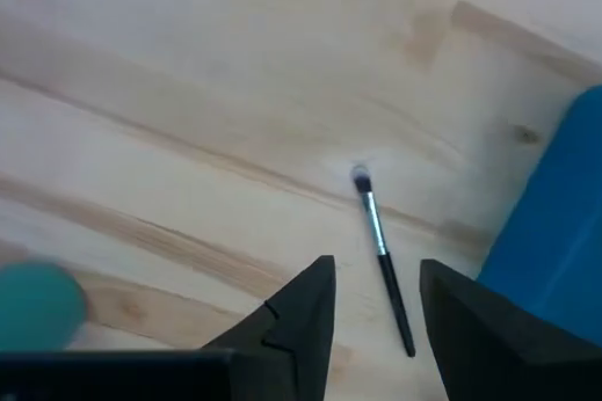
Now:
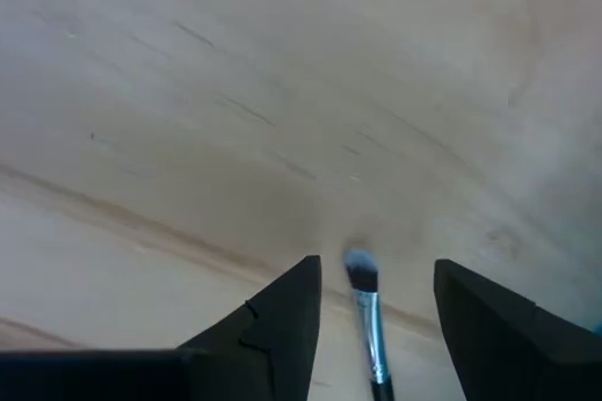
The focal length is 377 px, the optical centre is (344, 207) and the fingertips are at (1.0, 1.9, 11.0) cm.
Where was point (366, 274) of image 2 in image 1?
[364, 181]
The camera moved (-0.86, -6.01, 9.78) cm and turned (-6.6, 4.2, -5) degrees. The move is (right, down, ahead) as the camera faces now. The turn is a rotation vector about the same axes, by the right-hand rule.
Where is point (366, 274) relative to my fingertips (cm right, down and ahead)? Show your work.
In image 1: (364, 181)
Lens distortion: small
Corrected for the turn = (364, 181) rotated by (6.6, -4.2, 5) degrees = (341, 138)
Disparity in y = 138 - 274 = -136 px
Pixels from centre = 138 - 207 = -69 px
Depth = (focal length × move down - pixels from centre × move ahead) / disparity = (377 × (-6.01) - (-69) × 9.78) / (-136) = (-2265.77 - (-674.82)) / (-136) = -1590.95 / (-136) = 11.7 cm
Right of the camera = (x - centre x) × depth / focal length = (366 - 344) × 11.7 / 377 = 0.7 cm
Down from the camera = (y - centre y) × depth / focal length = (274 - 207) × 11.7 / 377 = 2.1 cm
From the fingertips = (right, down, depth) - fingertips = (0.7, 2.1, 11.7) - (1.0, 1.9, 11.0) = (-0.3, 0.2, 0.7) cm
If I closed now, would that point be between the fingertips? maybe
